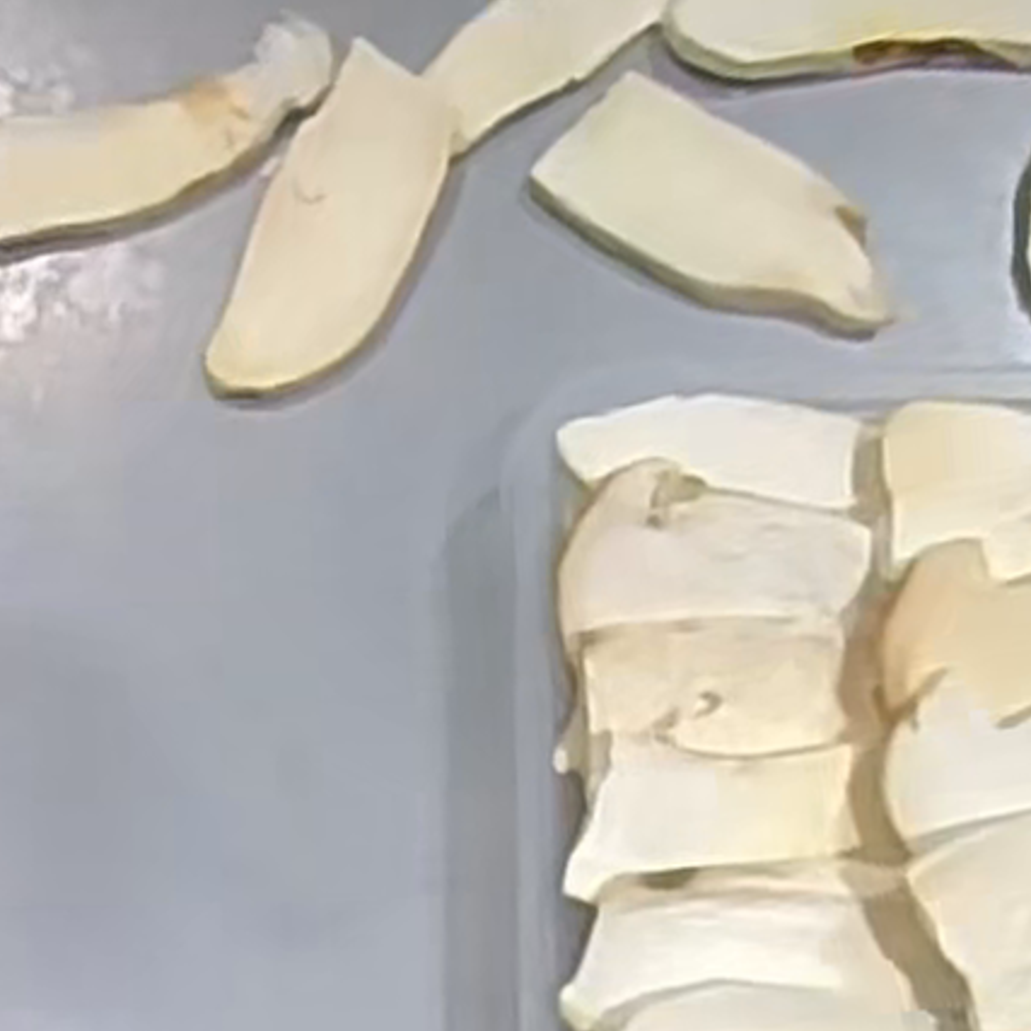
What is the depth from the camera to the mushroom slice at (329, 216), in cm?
28.8
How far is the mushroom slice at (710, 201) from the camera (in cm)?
28.5
